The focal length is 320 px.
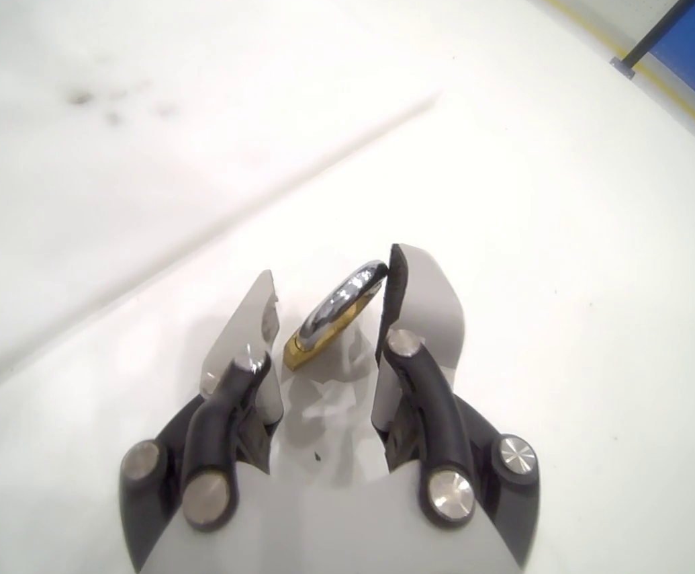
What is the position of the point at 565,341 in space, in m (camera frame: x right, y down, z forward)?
(0.121, 0.029, 0.178)

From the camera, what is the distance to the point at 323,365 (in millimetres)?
146

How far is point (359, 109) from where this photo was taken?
204 mm

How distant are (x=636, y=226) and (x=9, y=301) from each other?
365 mm

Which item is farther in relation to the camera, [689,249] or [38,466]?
[689,249]

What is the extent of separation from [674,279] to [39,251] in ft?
1.216

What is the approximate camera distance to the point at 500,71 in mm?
252

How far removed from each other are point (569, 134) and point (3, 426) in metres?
0.372

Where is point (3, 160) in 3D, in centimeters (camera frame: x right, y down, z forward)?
(-17.0, -6.2, 14.4)

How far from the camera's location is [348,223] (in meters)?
0.174

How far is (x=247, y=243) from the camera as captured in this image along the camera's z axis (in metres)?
0.157

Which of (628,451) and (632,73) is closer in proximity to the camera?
(628,451)

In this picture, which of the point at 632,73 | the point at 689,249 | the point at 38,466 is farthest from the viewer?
the point at 632,73

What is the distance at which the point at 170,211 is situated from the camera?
154 mm

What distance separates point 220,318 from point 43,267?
3.15 inches

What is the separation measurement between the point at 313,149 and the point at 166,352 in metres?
0.132

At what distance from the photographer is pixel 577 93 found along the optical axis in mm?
264

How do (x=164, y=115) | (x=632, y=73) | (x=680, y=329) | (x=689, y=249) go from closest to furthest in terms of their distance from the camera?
(x=164, y=115) < (x=680, y=329) < (x=689, y=249) < (x=632, y=73)

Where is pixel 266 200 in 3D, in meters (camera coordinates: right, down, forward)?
(-0.041, -0.046, 0.167)

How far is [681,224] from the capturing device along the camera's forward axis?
23.4 cm

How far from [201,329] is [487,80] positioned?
0.890 feet

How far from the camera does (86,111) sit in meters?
0.163
